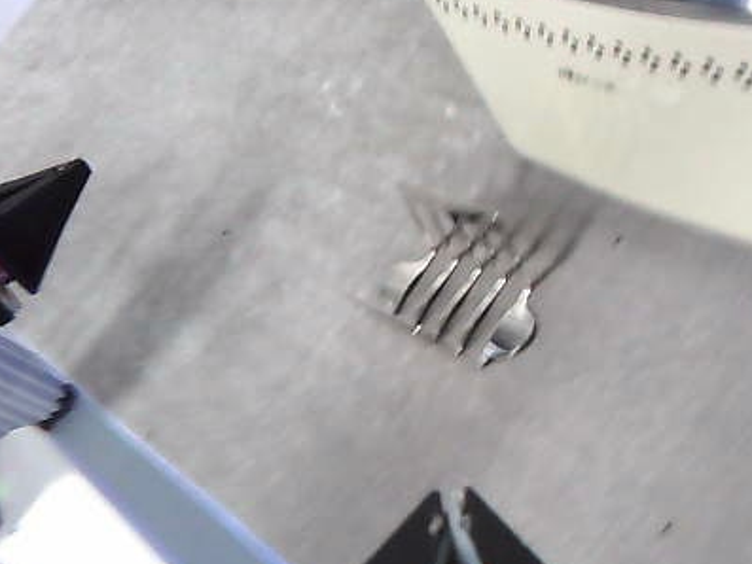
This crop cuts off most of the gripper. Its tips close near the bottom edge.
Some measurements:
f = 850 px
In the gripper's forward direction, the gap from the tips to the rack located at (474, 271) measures 390mm.
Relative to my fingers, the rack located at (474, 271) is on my right.
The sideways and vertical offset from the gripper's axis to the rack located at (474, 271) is 13mm right and 71mm down.
